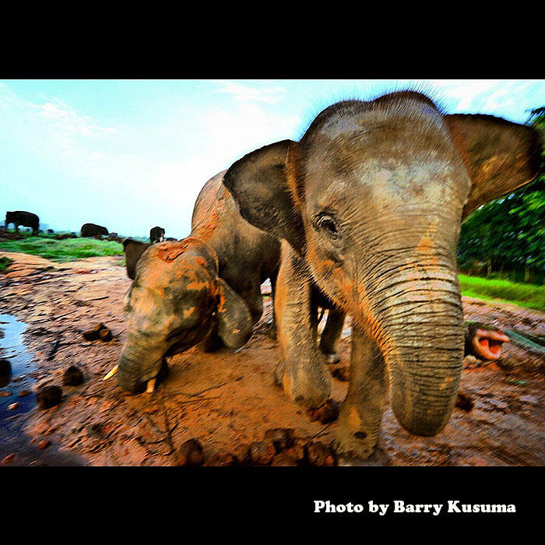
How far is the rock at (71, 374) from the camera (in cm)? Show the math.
Edges: (62, 376), (84, 376)
Actual size ≈ 23.8 cm
Size in pixels = 84 - 62 = 22 px
Focal length ≈ 290 px
Distance from the camera = focal length * actual size / size in pixels = 290 * 23.8 / 22 = 313.7 cm
